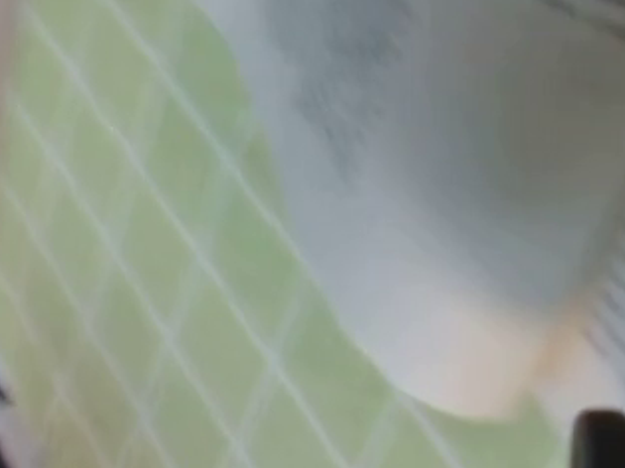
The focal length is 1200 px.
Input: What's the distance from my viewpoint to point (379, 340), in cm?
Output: 32.9
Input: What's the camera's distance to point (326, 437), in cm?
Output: 36.7
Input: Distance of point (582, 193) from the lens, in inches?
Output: 9.7
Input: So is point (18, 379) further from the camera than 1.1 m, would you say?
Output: No.
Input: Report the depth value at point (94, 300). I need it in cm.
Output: 46.9
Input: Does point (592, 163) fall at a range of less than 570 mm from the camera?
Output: Yes.
